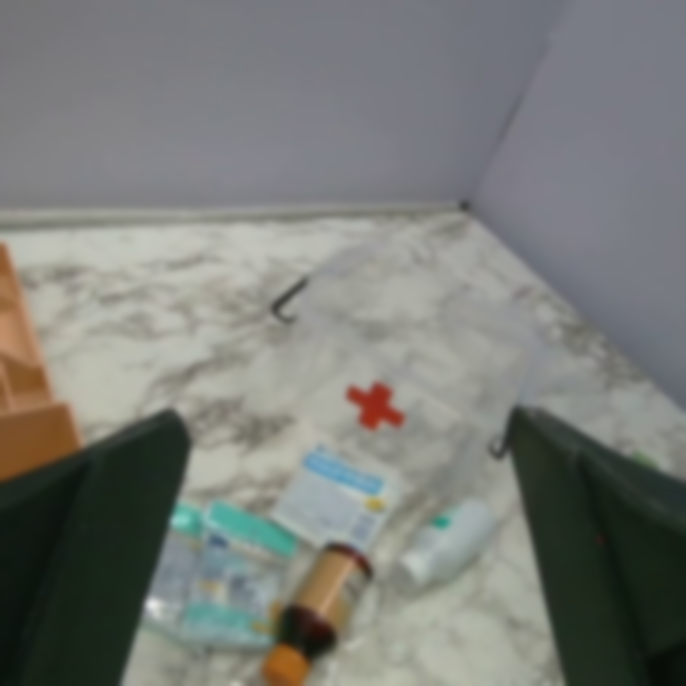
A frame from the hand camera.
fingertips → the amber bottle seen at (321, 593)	28 centimeters
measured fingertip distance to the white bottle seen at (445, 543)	34 centimeters
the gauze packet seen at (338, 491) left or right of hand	left
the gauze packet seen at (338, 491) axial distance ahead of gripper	14 centimeters
